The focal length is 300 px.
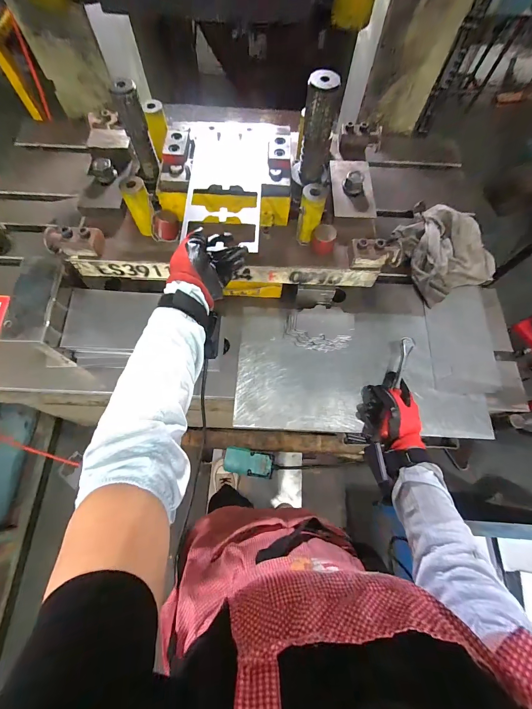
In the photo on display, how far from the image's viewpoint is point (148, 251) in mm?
576

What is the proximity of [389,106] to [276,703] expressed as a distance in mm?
1154

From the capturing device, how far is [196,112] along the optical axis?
124.4cm

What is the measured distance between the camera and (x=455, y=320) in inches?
26.70

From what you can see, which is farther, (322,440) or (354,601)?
(322,440)

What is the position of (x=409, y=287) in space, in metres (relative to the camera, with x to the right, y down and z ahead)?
(0.323, -0.152, 0.686)

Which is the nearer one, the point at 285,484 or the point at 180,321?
the point at 180,321

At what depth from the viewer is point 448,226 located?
2.312 feet

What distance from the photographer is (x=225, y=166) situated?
533 mm

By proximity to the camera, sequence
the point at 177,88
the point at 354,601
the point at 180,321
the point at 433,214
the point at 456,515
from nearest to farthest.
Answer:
the point at 354,601 → the point at 180,321 → the point at 456,515 → the point at 433,214 → the point at 177,88

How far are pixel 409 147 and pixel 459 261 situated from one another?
0.50m

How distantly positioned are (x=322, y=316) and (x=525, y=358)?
2.814 feet

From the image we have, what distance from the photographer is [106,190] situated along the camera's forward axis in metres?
0.58

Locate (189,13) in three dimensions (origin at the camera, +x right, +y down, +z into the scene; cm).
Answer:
(-39.2, -175.4, 156.2)

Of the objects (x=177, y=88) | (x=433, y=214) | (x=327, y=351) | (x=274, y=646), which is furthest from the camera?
(x=177, y=88)

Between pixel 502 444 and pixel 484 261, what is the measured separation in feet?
4.27

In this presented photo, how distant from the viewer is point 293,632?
20.0 cm

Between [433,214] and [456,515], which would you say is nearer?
[456,515]

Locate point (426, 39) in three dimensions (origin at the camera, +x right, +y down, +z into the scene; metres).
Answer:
(0.381, -0.746, 0.719)

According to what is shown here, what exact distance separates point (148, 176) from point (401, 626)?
702 millimetres

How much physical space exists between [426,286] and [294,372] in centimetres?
35.5

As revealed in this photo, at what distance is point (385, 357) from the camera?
2.102 ft

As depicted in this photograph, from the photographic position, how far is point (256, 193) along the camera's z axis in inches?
20.04
